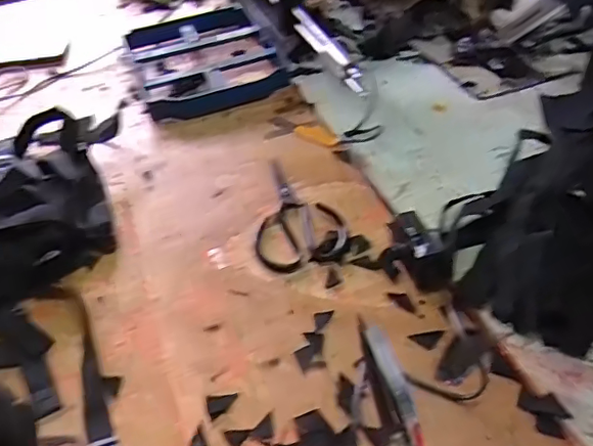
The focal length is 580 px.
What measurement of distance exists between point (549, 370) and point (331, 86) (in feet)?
1.59

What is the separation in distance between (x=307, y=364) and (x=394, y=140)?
32.5cm

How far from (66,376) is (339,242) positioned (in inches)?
11.98

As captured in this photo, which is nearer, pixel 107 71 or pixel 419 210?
pixel 419 210

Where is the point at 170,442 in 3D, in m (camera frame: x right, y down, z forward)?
(-0.108, 0.188, 0.493)

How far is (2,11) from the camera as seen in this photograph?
1104 millimetres

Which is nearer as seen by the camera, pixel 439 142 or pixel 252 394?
pixel 252 394

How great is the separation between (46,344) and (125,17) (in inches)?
26.99

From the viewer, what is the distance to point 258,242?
644 millimetres

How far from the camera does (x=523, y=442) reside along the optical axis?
0.47 metres

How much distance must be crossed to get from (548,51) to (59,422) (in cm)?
81.5

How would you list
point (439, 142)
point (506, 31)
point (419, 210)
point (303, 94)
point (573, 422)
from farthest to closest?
point (506, 31)
point (303, 94)
point (439, 142)
point (419, 210)
point (573, 422)

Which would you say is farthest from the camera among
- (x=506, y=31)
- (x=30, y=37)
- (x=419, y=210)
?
(x=30, y=37)

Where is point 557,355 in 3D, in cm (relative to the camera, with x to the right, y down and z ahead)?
(23.4, 11.8, 51.5)

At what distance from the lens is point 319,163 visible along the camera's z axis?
28.54 inches

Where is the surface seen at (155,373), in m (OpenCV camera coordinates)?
(-0.132, 0.141, 0.538)

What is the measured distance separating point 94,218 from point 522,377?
19.12 inches

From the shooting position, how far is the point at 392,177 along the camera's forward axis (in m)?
0.70

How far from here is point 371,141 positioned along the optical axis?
28.70 inches

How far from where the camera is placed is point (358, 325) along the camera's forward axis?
561 mm

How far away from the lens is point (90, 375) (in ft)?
1.78

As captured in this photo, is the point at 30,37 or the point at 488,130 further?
the point at 30,37

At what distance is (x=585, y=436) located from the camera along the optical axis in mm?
461
